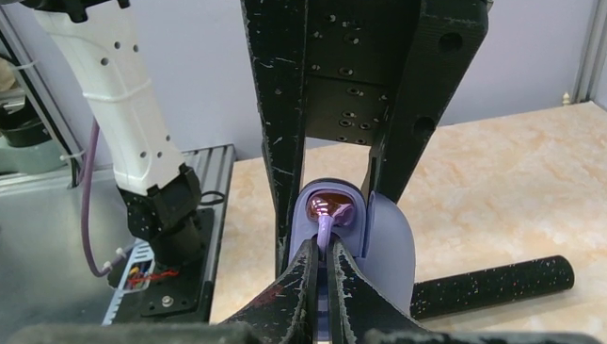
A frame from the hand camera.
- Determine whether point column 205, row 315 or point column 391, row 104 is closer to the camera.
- Between point column 391, row 104 and point column 205, row 315, the nearer to the camera turns out to be point column 391, row 104.
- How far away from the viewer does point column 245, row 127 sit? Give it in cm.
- The camera sees point column 245, row 127 at a depth of 82.5 cm.
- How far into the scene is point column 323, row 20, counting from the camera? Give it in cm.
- Looking through the camera, point column 323, row 20 is about 14.2 cm away.
